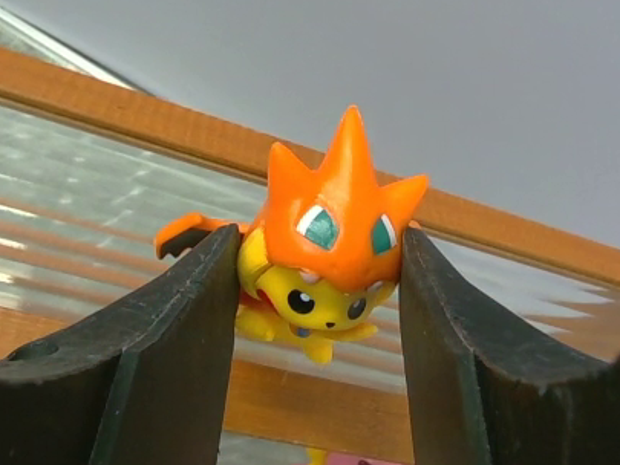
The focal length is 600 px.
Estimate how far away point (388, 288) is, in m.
0.137
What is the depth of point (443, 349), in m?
0.080
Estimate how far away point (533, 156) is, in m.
0.405
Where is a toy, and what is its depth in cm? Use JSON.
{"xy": [322, 245], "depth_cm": 12.8}
